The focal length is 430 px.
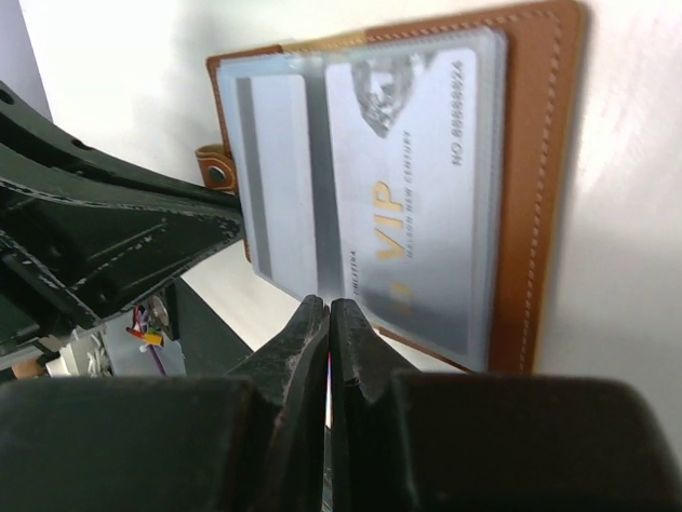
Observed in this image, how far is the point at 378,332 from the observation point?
165mm

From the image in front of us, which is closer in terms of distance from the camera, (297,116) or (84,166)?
(297,116)

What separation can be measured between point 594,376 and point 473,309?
3.6 centimetres

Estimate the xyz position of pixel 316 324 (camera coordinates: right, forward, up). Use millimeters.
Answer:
(-7, 110, -18)

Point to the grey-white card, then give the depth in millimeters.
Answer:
[279, 179], 170 millimeters

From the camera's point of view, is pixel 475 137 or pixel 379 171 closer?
pixel 475 137

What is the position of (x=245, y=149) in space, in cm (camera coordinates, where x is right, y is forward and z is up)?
(-4.1, 17.8, 4.5)

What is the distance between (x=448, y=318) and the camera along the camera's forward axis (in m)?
0.135

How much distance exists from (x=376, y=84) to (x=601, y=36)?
0.059 meters

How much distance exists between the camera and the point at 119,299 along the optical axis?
18.7 centimetres

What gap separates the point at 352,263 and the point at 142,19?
0.631 feet

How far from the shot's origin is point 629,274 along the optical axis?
3.86 inches

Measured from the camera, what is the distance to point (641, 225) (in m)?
0.093

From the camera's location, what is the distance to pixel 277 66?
0.496 ft

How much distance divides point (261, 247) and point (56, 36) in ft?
1.052

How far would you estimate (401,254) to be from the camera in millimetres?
140

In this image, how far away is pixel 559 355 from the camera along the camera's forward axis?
0.385ft

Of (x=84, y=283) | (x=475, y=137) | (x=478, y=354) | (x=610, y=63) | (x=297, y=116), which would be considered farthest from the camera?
(x=84, y=283)
